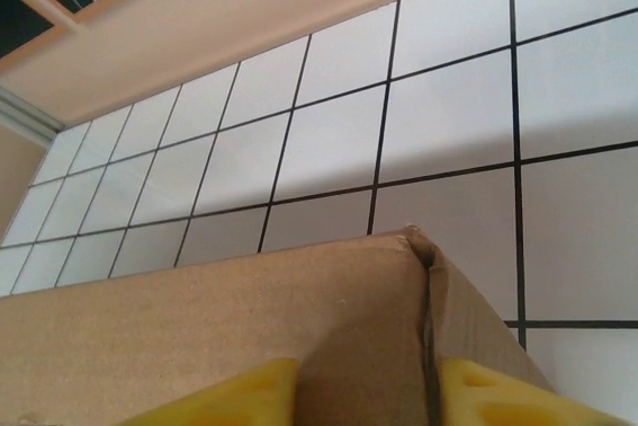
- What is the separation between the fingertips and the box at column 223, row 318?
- Roughly 42 millimeters
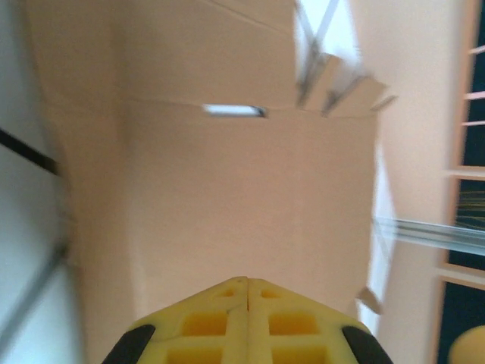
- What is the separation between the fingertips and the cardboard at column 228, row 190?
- Roughly 93 millimeters
